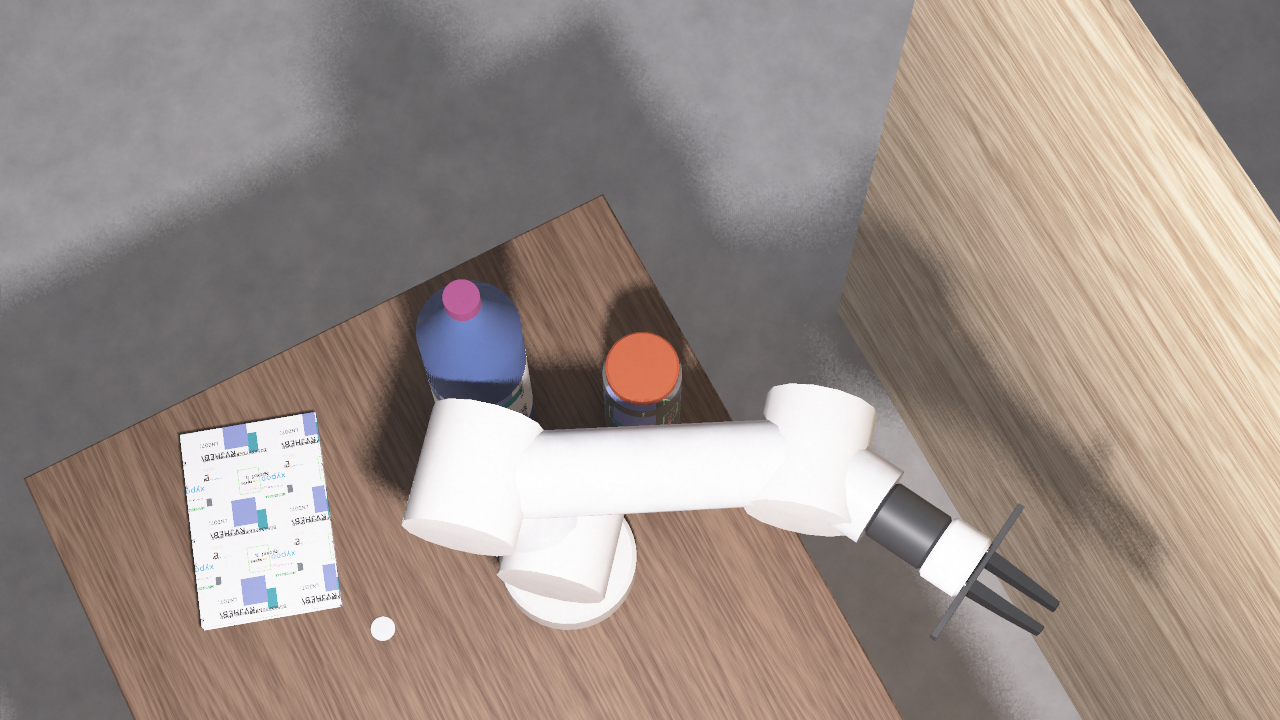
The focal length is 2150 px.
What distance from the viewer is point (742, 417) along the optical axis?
284.6 cm

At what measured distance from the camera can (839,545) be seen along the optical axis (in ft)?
9.154

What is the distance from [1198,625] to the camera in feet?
7.069

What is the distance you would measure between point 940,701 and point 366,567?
102.0 centimetres

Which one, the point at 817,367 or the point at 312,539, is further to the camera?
the point at 817,367

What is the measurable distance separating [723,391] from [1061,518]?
59.4cm

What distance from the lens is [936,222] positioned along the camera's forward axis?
2.326 m

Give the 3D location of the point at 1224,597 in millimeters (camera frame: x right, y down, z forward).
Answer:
(558, 227, 2051)

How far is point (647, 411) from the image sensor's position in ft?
6.142

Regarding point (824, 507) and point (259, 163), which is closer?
point (824, 507)

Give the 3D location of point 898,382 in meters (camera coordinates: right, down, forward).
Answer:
(0.334, 0.029, 2.776)

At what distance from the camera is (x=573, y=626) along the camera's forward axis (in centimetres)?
192.6

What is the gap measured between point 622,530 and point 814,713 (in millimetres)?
237

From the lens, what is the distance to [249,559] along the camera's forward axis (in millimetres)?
1953

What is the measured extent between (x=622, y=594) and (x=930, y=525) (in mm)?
310

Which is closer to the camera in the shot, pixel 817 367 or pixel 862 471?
pixel 862 471

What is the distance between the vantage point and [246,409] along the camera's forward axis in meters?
2.010

